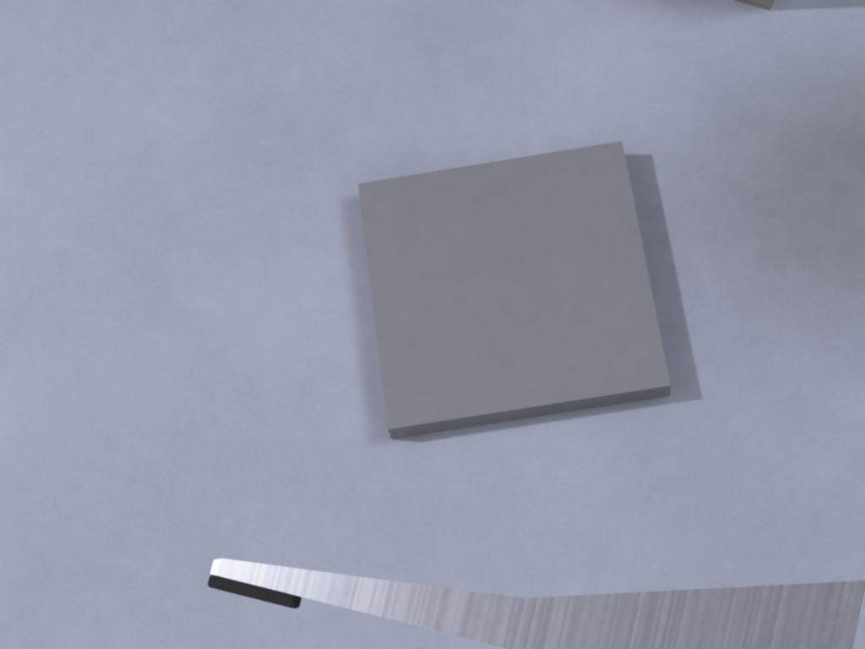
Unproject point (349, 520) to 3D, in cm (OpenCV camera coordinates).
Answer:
(-2.2, 5.1, 46.2)

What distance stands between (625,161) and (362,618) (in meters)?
0.14

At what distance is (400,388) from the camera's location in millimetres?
468

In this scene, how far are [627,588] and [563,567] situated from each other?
0.02 meters

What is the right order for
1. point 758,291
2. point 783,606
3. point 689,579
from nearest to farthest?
point 783,606
point 689,579
point 758,291

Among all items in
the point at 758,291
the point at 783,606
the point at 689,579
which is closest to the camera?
the point at 783,606

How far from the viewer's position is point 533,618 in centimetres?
30.0

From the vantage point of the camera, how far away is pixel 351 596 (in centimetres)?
30.8

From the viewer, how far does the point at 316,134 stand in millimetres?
512

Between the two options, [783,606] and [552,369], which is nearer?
[783,606]

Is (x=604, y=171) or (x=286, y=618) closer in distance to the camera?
(x=286, y=618)

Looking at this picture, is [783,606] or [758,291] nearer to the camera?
[783,606]

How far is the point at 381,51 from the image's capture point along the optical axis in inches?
20.54

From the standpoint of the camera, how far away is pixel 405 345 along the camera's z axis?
1.553ft

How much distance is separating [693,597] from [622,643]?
0.01m

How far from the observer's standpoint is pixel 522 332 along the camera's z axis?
47.2 centimetres

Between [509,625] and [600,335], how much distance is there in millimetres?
178

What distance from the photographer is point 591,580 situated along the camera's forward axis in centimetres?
44.9

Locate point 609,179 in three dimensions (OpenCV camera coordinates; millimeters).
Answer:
(49, -40, 488)

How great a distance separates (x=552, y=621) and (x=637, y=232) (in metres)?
0.20

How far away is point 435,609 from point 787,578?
0.546 feet

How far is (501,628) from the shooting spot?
301mm

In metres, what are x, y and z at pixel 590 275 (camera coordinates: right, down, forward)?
(0.042, -0.013, 0.476)
